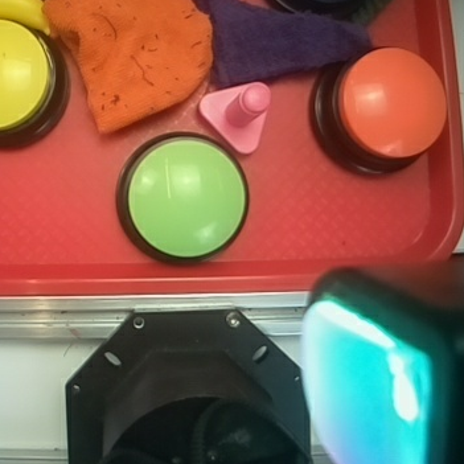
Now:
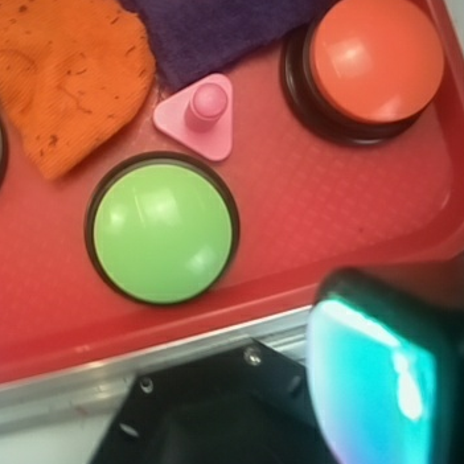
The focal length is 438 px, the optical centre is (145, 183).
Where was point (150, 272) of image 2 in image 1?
[167, 228]
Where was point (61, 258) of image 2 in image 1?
[89, 202]
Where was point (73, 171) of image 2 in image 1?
[121, 130]
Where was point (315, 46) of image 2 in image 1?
[345, 82]
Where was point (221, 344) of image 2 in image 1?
[207, 305]
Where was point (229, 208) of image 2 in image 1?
[246, 195]
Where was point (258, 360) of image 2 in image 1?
[236, 323]
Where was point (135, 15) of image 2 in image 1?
[207, 16]
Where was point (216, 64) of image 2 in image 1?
[262, 74]
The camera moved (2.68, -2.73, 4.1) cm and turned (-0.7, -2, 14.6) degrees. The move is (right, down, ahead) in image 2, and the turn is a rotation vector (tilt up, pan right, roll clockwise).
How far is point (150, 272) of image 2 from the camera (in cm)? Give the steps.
Match in image 1: (167, 228)
Lens distortion: small
Without the rotation = (167, 228) rotated by (0.7, 2, -14.6) degrees = (192, 214)
Shift in y = 214 - 272 = -58 px
Pixels from centre = 214 - 183 = 31 px
Depth = (focal length · move down - pixels from centre · move ahead) / shift = (438 · (-2.73) - 31 · 4.1) / (-58) = (-1195.74 - 127.1) / (-58) = -1322.84 / (-58) = 22.8 cm
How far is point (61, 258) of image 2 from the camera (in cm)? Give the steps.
Match in image 1: (89, 202)
Lens distortion: small
Without the rotation = (89, 202) rotated by (0.7, 2, -14.6) degrees = (110, 208)
Shift in y = 208 - 258 = -50 px
Pixels from centre = 208 - 183 = 25 px
Depth = (focal length · move down - pixels from centre · move ahead) / shift = (438 · (-2.73) - 25 · 4.1) / (-50) = (-1195.74 - 102.5) / (-50) = -1298.24 / (-50) = 26.0 cm
